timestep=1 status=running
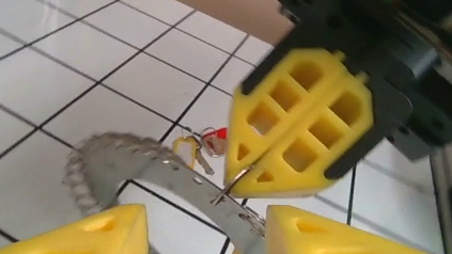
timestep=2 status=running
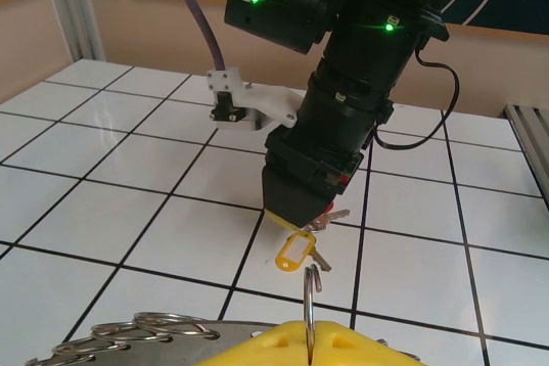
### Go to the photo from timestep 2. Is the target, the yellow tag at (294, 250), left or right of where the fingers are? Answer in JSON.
{"result": "left"}

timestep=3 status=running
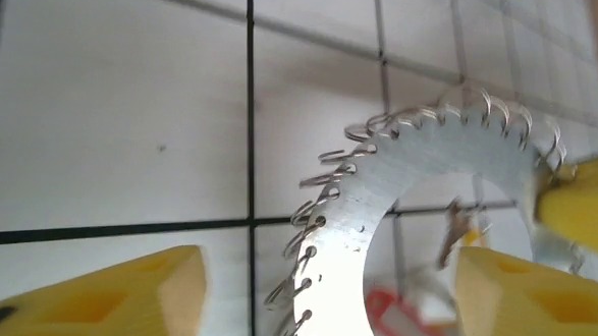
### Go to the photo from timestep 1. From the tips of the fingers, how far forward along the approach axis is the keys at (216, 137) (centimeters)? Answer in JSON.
{"result_cm": 30.6}

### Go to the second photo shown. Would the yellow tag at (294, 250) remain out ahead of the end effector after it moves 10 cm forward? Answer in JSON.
{"result": true}

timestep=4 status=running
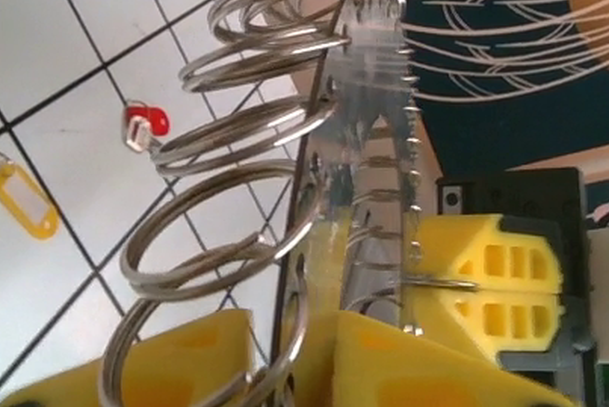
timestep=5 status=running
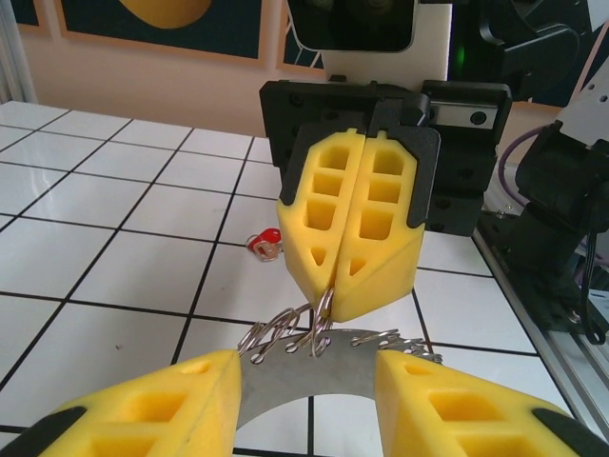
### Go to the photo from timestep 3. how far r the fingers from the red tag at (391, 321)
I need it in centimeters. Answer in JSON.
{"result_cm": 15.2}

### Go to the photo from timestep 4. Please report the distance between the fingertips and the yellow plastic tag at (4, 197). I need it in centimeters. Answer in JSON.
{"result_cm": 26.2}

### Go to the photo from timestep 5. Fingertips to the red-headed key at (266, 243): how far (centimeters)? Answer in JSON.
{"result_cm": 29.7}

